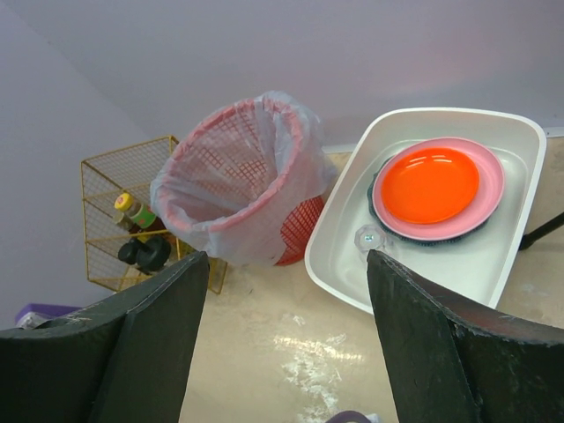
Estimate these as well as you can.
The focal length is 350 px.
Could the gripper sweep through the whole right half of the photo and hit the part of the white tub located at (472, 266)? Answer: yes
Was the camera aimed too far left to have the orange plate located at (432, 184) centred? Answer: yes
Would you be wrong to say the pink plate located at (486, 200) is in neither the centre nor the right of the picture? Answer: yes
